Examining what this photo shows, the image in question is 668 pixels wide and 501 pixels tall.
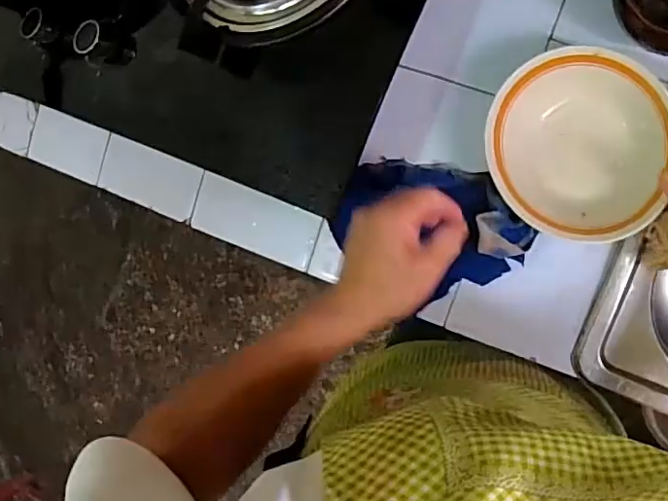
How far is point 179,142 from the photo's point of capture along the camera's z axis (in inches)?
21.67

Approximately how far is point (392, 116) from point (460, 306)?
20.2 centimetres

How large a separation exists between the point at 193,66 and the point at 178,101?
36 mm

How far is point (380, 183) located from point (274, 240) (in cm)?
13.6

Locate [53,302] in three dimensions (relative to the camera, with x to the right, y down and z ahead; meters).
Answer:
(-0.860, 0.138, 1.670)

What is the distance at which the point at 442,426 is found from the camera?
264mm

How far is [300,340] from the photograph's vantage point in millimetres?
403

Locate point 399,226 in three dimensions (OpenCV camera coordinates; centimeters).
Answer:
(4.7, -1.7, 42.8)

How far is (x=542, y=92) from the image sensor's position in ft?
1.722

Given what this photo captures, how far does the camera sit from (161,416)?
0.373 metres

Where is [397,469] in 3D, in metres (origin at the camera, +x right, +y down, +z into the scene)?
(0.025, 0.092, 0.239)

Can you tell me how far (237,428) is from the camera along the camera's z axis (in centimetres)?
37.7

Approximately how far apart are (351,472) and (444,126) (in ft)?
1.344

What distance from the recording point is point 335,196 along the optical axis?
51.4cm

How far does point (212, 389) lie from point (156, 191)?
132.1 cm

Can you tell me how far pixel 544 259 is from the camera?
55.1 cm

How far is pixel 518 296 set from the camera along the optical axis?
55.9 cm
